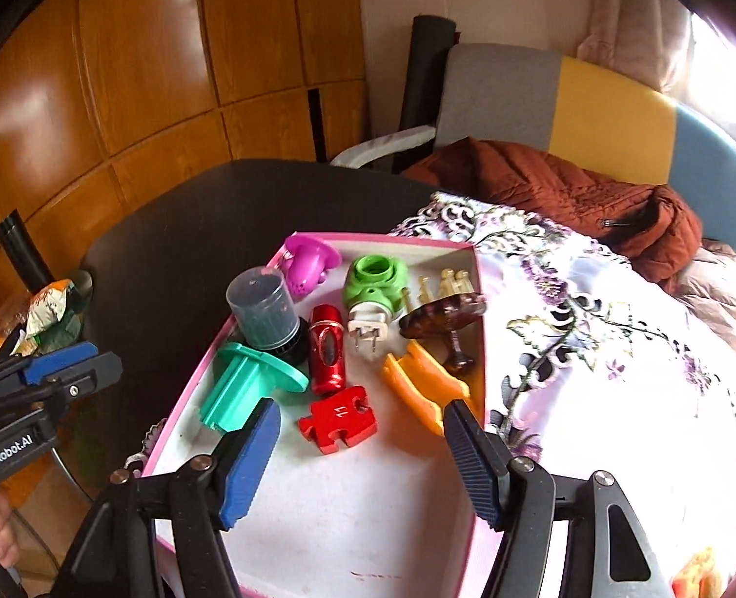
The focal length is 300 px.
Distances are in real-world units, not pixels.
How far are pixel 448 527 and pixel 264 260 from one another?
314 millimetres

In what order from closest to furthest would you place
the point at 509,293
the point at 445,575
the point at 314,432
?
the point at 445,575
the point at 314,432
the point at 509,293

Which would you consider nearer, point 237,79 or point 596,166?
point 596,166

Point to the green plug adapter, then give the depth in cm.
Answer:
(371, 290), 22.2 cm

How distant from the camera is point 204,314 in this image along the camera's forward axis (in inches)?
10.72

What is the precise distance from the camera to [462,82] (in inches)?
29.43

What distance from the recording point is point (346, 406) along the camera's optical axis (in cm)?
17.4

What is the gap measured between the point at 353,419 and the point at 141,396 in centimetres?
19.6

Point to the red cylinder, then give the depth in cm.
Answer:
[327, 348], 20.0 cm

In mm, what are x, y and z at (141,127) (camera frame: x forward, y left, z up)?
(557, 625, 502)

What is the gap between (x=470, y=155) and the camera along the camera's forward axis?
2.227 ft

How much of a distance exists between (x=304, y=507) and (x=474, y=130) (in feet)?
3.29

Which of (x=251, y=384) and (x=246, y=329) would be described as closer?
(x=251, y=384)

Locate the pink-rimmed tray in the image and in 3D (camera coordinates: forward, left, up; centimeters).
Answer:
(207, 358), at (19.3, 11.7, -4.2)

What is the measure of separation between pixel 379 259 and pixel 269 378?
125 millimetres

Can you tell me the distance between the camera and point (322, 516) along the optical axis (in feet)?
0.45

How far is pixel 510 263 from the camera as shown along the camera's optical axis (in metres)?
0.29

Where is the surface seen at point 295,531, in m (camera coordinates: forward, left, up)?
(0.129, 0.041, -0.131)

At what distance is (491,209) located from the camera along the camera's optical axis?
35.6 centimetres

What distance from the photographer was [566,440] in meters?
0.16

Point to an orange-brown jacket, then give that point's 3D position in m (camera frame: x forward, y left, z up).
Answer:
(583, 202), at (0.496, -0.458, 0.216)

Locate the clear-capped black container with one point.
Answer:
(264, 314)
